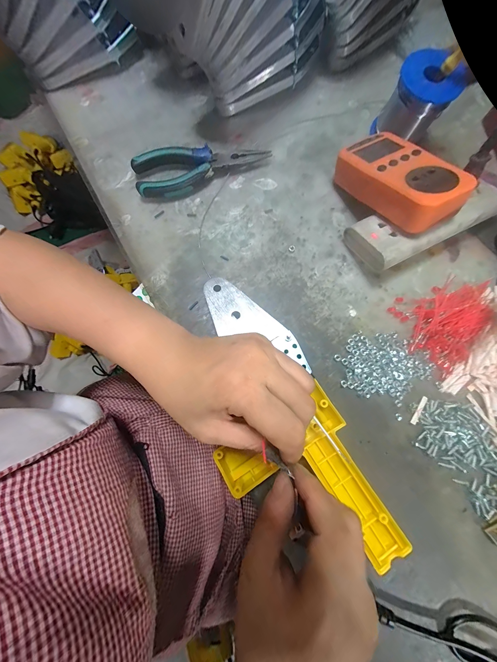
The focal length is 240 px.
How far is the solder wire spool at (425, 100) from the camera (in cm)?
27.1
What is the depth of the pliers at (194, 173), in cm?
28.0
